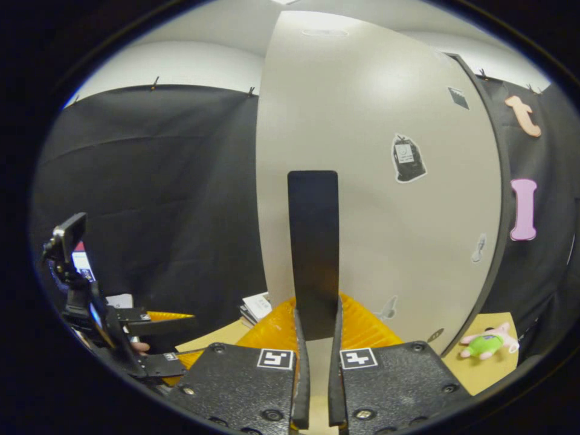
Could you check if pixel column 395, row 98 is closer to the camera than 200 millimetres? Yep.
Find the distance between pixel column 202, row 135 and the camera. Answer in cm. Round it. 74
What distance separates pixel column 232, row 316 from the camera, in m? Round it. 0.83
